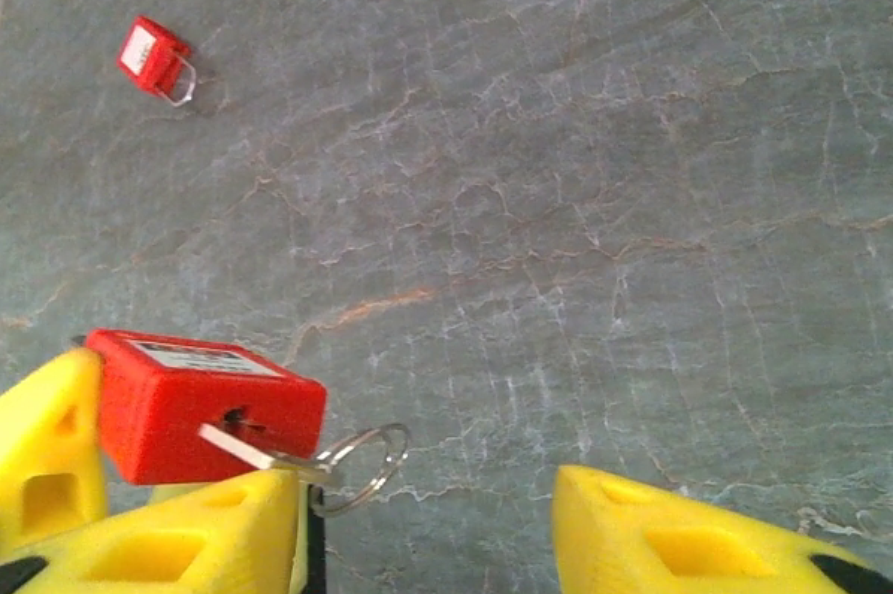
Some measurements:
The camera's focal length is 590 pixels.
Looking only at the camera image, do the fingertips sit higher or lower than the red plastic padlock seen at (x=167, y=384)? Lower.
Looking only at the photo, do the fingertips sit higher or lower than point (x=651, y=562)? Higher.
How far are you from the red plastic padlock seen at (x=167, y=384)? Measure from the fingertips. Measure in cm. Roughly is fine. About 5 centimeters.
